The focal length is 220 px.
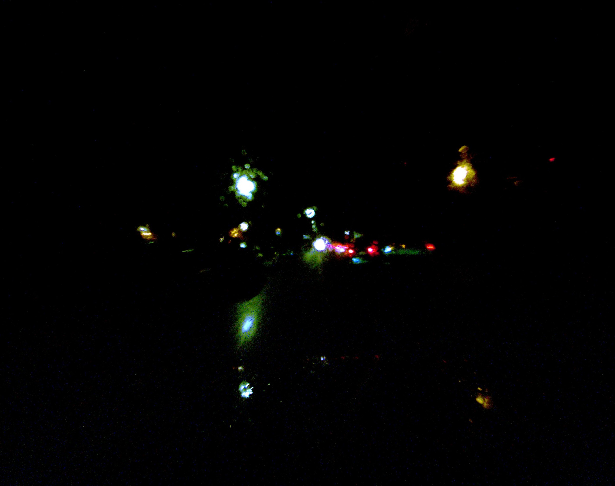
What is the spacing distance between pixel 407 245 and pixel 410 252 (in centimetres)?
156

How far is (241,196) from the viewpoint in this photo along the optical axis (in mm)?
58478

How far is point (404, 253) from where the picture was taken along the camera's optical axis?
22.2 m

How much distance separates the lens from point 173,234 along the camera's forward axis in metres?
59.0

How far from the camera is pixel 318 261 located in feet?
61.0

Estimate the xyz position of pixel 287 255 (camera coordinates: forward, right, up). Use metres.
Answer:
(24.34, -2.39, -1.16)

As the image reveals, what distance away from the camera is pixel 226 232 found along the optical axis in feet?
188

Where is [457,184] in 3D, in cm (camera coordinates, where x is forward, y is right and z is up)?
(2859, 1974, 801)

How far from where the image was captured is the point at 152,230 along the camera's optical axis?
2313 inches

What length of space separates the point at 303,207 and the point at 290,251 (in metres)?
33.9

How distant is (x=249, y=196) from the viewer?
194 feet

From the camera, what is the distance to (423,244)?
21.9 meters

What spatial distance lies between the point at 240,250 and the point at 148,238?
64.2 meters

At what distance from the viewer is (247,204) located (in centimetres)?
5656

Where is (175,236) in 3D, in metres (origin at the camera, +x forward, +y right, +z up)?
(58.89, -36.33, 2.45)

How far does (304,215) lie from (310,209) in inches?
108
